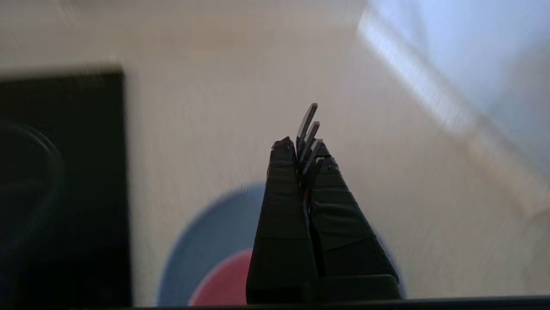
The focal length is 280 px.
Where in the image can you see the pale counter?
[193, 129]

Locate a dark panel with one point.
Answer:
(65, 180)

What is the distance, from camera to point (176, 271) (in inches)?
9.50

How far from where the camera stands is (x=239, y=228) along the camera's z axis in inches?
10.84

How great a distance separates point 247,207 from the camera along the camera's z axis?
0.944 feet
